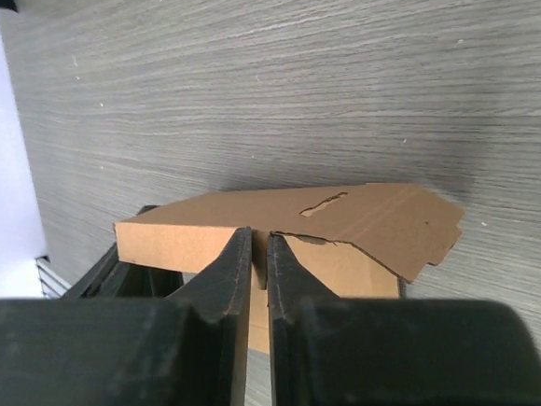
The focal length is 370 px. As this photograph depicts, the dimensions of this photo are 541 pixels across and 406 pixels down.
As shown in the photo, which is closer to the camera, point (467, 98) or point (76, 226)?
point (467, 98)

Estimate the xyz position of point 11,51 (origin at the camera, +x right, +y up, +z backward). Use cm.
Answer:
(-37.4, 21.8, -51.3)

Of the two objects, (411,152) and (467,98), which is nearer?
(467,98)

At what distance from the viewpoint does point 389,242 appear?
0.131 metres

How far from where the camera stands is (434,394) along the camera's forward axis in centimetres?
3.0

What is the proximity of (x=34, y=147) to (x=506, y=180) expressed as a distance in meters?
0.608

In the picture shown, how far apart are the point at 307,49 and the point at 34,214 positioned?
657 millimetres

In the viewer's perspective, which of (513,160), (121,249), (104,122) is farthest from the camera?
(104,122)

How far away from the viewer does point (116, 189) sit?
0.400m

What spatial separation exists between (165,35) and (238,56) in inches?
3.25

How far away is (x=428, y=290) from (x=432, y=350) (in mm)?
178

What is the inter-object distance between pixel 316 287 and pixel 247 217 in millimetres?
86

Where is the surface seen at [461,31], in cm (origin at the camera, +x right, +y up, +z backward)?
(8.1, 7.3, -15.4)

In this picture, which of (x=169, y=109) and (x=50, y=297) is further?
(x=50, y=297)

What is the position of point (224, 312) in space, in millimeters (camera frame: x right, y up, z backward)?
(-9, -21, -70)

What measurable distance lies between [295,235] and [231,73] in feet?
0.497

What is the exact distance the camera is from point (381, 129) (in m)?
0.187

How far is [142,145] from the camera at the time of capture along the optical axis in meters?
0.343

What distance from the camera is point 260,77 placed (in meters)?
0.231

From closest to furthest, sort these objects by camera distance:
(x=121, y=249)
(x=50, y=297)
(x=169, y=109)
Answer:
(x=121, y=249), (x=169, y=109), (x=50, y=297)

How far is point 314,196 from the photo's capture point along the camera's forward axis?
19.7cm

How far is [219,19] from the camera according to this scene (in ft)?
0.790

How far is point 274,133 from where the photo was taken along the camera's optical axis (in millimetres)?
235
